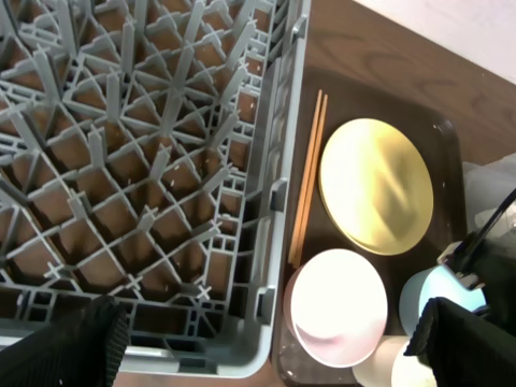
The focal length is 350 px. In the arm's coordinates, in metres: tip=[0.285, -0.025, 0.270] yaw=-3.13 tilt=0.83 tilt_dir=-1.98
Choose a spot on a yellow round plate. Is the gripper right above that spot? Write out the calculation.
Yellow round plate: at (376, 187)
Spot straight below the gripper: (150, 300)
Gap right in the image ≈ 0.285 m
Gap up in the image ≈ 0.150 m
Image right, in the arm's axes = (cos(yaw), sin(yaw)) = (cos(-3.13), sin(-3.13)) = (-1.000, -0.012)
Image up, in the arm's axes = (-sin(yaw), cos(yaw)) = (0.012, -1.000)
Move = gap right × image right + gap up × image up = 0.285 × (-1.000, -0.012) + 0.150 × (0.012, -1.000) = (-0.283, -0.153) m
Goal = tip + move = (0.285, -0.025) + (-0.283, -0.153) = (0.002, -0.178) m
Length of the move = √((-0.283)² + (-0.153)²) = 0.322 m
Lined up (within 0.02 m)? 0.322 ≥ 0.02, so no
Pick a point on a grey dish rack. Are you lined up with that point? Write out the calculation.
Grey dish rack: at (111, 106)
Spot straight below the gripper: (150, 300)
Gap right in the image ≈ -0.056 m
Gap up in the image ≈ 0.174 m
Image right, in the arm's axes = (cos(yaw), sin(yaw)) = (cos(-3.13), sin(-3.13)) = (-1.000, -0.012)
Image up, in the arm's axes = (-sin(yaw), cos(yaw)) = (0.012, -1.000)
Move = gap right × image right + gap up × image up = -0.056 × (-1.000, -0.012) + 0.174 × (0.012, -1.000) = (0.058, -0.173) m
Goal = tip + move = (0.285, -0.025) + (0.058, -0.173) = (0.343, -0.198) m
Length of the move = √(0.058² + (-0.173)²) = 0.182 m
Lined up (within 0.02 m)? 0.182 ≥ 0.02, so no
